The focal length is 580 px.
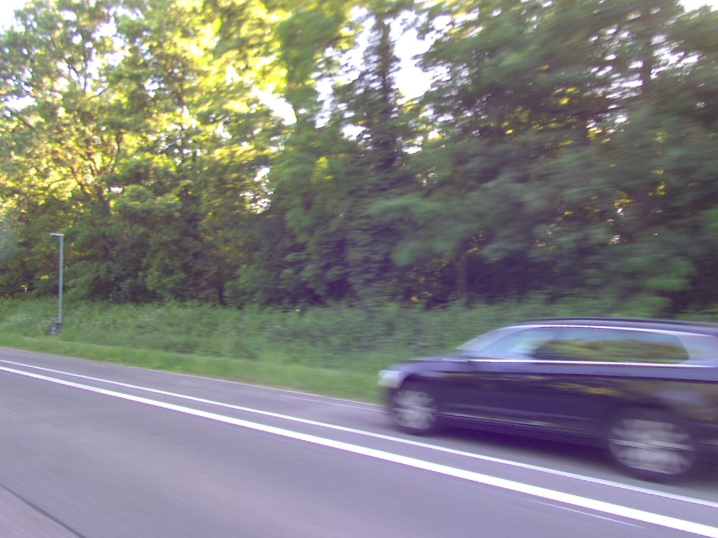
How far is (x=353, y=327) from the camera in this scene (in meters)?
17.6

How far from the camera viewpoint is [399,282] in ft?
63.1

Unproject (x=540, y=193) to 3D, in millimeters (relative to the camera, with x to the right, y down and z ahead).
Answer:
(4547, -1823, 14413)

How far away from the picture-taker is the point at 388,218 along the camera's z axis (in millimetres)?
18257

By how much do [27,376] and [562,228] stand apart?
41.9 ft

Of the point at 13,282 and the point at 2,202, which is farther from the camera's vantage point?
the point at 13,282

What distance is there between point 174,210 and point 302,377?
2080cm

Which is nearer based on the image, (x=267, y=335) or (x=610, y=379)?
(x=610, y=379)

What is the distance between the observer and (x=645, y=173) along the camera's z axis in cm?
1394

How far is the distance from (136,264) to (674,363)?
4260 centimetres

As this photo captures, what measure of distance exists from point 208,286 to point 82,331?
23.3 ft

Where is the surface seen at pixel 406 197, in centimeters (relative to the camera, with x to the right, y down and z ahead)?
(146, -210, 1764)

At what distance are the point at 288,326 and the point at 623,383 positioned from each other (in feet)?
47.3

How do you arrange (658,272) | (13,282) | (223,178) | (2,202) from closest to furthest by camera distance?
(658,272)
(223,178)
(2,202)
(13,282)

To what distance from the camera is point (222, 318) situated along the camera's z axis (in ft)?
76.5

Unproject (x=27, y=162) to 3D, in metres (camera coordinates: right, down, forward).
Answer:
(-19.60, -6.09, 35.86)

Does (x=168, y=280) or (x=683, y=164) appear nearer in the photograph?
(x=683, y=164)

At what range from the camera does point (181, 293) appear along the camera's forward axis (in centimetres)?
3337

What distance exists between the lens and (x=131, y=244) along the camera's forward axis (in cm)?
3594

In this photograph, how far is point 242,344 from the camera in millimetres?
19406

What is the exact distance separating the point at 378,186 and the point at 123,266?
77.2 feet

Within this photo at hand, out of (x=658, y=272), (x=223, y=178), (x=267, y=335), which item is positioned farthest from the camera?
(x=223, y=178)

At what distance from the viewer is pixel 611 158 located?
13808 mm
